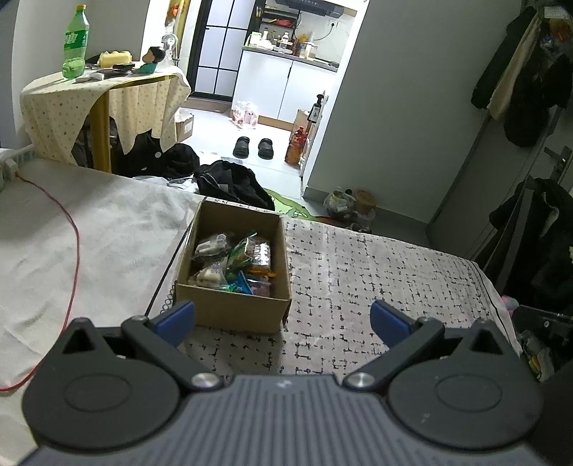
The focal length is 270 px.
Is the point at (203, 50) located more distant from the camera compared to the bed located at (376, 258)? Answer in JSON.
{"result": true}
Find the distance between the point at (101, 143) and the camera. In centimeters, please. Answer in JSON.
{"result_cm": 75.4}
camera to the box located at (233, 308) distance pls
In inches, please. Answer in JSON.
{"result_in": 13.7}
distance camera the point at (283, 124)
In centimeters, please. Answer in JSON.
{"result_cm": 249.2}
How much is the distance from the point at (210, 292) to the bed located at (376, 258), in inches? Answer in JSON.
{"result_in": 16.9}
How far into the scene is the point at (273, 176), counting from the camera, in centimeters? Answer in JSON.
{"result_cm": 174.1}
